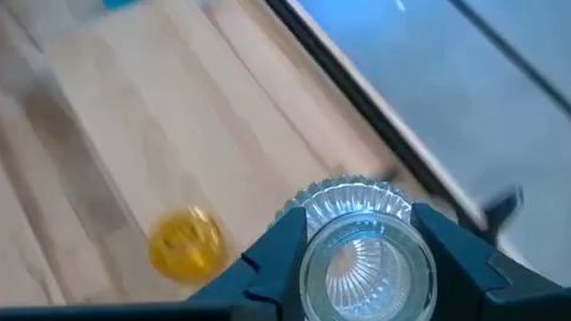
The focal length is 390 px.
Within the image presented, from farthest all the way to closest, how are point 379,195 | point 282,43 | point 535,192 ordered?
point 535,192 > point 282,43 > point 379,195

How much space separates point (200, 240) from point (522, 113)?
5.599ft

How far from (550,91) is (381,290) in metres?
2.017

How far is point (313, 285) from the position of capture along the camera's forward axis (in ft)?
0.271

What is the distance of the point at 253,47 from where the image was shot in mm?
573

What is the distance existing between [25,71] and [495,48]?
6.086ft

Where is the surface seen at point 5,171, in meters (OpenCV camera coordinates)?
(-0.323, 0.012, 0.477)

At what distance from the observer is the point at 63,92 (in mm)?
525

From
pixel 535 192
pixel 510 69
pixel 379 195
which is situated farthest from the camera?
pixel 510 69

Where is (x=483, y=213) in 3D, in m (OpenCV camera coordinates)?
(0.247, 0.066, 0.463)

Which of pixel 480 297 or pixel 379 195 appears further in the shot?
pixel 379 195

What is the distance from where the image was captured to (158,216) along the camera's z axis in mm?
416

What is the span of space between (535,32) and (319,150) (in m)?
1.889

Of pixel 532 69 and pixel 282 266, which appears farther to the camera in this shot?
pixel 532 69

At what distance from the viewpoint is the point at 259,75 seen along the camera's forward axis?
55.1cm

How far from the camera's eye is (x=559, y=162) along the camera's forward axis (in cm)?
151.3

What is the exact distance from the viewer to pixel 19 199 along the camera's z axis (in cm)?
46.4

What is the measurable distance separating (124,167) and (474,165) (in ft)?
4.582

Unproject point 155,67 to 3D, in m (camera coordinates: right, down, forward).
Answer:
(-0.159, -0.116, 0.496)

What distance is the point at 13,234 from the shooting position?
0.447 metres

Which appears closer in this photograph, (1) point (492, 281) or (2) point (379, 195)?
(1) point (492, 281)

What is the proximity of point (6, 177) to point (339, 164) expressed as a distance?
0.393m

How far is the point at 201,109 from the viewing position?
475 mm
